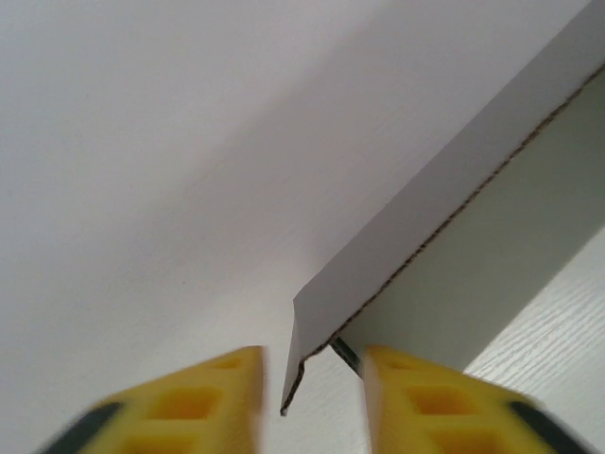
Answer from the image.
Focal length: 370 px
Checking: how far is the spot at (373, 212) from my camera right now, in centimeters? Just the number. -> 21.9
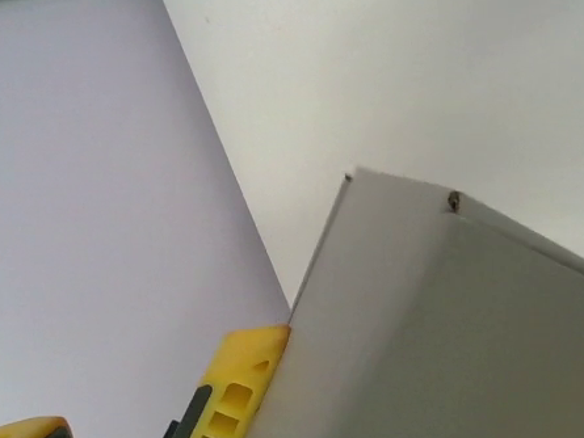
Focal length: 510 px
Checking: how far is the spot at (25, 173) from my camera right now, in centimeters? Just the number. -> 70.5
